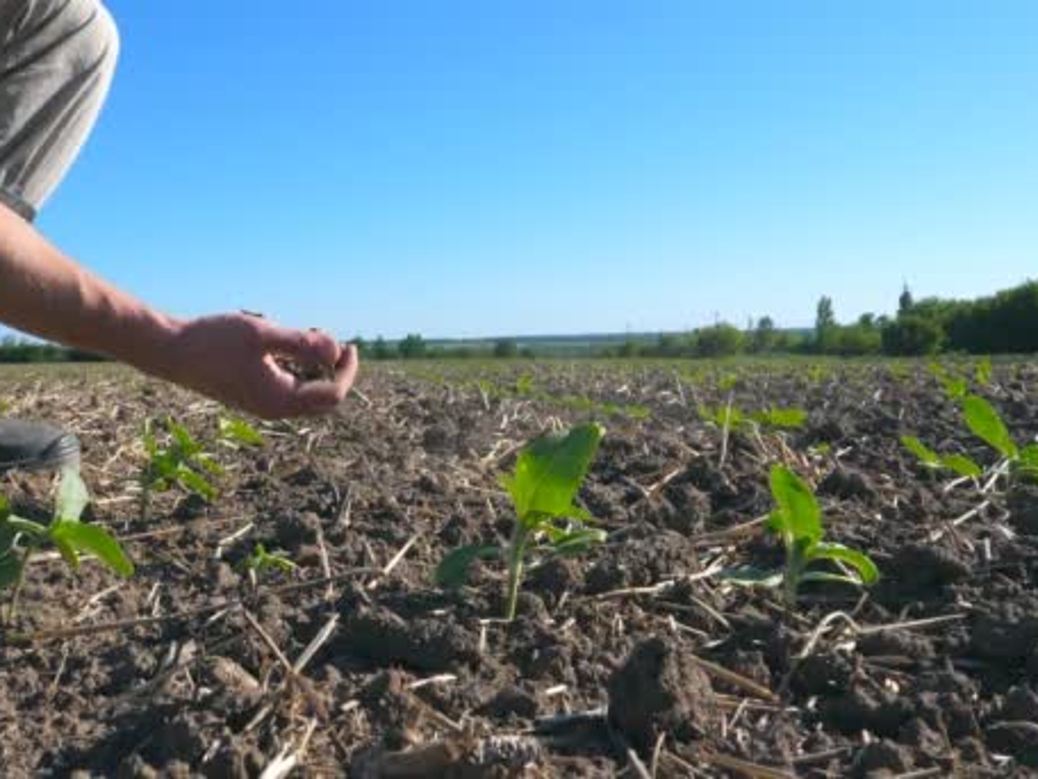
Does the clump of dark soil at (661, 695) fit in 4 cm of space side to side?
[A] Yes
[B] No
Answer: [B] No
